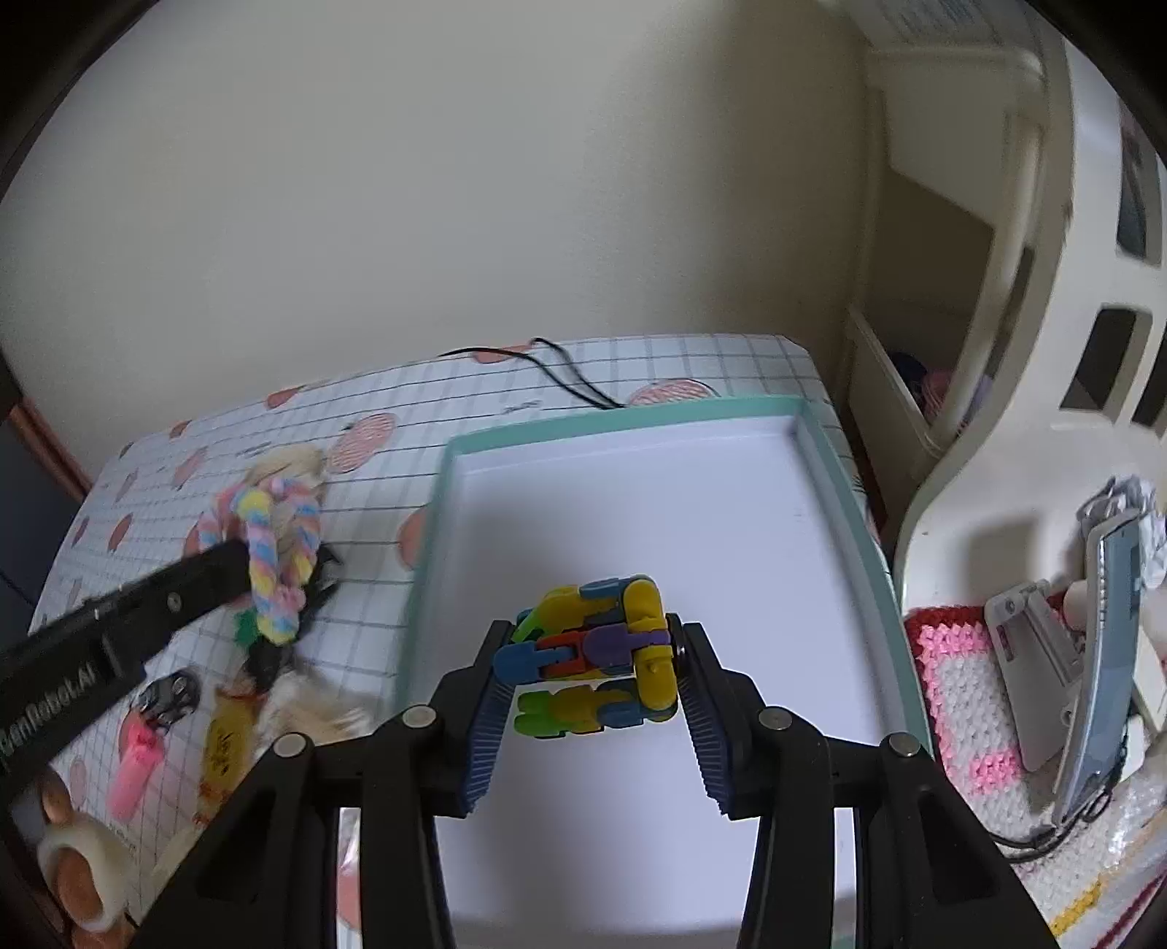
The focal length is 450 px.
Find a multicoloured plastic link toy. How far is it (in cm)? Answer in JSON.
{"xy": [605, 627], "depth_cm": 9.6}
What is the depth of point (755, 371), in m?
0.327
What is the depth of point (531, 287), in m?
0.410
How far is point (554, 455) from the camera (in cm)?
28.7
